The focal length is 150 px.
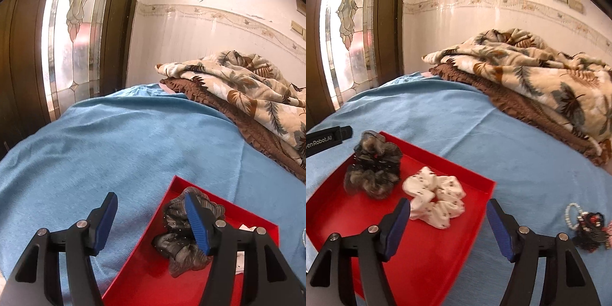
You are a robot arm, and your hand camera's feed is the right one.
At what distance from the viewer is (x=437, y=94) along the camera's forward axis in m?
0.489

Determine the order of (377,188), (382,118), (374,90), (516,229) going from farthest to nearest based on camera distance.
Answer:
(374,90)
(382,118)
(377,188)
(516,229)

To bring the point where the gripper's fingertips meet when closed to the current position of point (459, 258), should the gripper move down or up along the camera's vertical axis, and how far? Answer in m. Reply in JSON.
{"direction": "down", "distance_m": 0.090}

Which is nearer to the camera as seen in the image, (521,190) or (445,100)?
(521,190)

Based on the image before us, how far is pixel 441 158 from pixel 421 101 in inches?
12.05

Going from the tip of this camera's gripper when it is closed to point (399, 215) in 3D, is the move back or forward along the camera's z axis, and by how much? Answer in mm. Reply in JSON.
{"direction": "back", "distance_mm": 44}

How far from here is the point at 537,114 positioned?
42.0cm

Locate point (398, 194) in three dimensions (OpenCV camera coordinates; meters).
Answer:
(-0.094, 0.064, 0.205)

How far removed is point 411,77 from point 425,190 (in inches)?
23.66

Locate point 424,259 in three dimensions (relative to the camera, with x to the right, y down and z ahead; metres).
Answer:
(-0.041, 0.137, 0.145)

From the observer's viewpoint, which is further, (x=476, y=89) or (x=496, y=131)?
(x=476, y=89)

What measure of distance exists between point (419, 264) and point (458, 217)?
89 millimetres

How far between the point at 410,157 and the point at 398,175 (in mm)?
61

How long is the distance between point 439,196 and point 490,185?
0.273ft

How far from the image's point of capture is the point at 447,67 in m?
0.572

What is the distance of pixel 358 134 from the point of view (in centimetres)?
30.0

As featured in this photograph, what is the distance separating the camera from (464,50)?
50.1 cm

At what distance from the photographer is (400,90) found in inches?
19.11

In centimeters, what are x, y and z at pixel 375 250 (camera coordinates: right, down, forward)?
(-4.1, 4.8, 5.1)

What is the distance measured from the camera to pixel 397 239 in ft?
0.230

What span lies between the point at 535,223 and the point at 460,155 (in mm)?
197

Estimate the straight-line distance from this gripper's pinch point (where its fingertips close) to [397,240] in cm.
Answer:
6.4

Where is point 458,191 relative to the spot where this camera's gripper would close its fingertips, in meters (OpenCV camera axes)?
(0.008, 0.009, 0.073)

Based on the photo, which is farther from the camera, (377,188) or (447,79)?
(447,79)

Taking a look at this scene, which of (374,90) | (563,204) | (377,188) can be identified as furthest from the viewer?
(374,90)

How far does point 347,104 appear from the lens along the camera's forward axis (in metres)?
0.422

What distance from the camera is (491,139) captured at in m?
0.350
